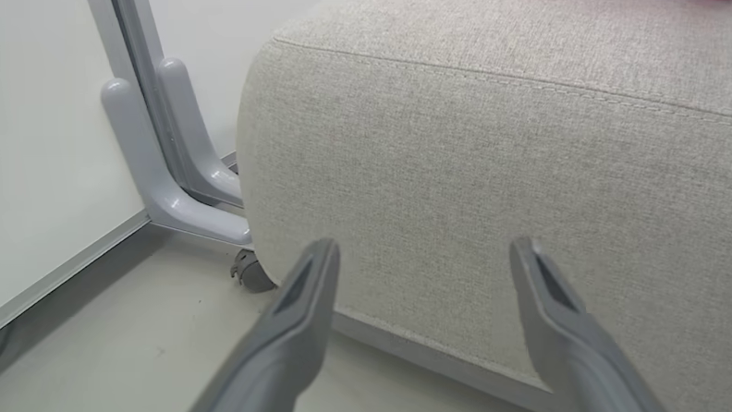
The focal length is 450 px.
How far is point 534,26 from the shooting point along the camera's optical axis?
0.884ft

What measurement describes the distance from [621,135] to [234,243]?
19.01 inches

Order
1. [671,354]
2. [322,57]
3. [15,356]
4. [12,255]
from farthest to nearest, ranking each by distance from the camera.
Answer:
[15,356] > [12,255] > [322,57] > [671,354]

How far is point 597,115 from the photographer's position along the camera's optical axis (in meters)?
0.227

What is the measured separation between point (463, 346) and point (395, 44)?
0.226m

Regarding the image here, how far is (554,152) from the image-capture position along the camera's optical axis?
0.238 meters

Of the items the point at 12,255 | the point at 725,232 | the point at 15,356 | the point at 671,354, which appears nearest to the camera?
the point at 725,232

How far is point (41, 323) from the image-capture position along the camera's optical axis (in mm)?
587

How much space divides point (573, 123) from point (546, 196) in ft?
0.140

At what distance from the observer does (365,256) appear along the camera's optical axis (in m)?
0.346

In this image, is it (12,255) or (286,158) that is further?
(12,255)

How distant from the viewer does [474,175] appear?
26.6cm

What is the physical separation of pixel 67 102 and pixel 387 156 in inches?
15.63

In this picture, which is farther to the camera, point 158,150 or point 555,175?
point 158,150

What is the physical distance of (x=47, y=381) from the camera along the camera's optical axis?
519 mm

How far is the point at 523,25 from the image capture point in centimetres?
27.2

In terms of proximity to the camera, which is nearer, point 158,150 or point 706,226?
point 706,226

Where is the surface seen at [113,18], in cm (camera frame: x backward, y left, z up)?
(-53.8, 27.2, 20.5)

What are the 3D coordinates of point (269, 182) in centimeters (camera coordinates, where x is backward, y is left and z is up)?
(-37.2, 7.4, 1.9)

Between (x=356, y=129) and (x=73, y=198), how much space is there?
40.0 centimetres

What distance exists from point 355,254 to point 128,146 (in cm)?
37.5

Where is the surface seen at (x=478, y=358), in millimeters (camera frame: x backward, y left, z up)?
(-341, -87, -119)

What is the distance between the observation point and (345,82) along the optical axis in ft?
0.997
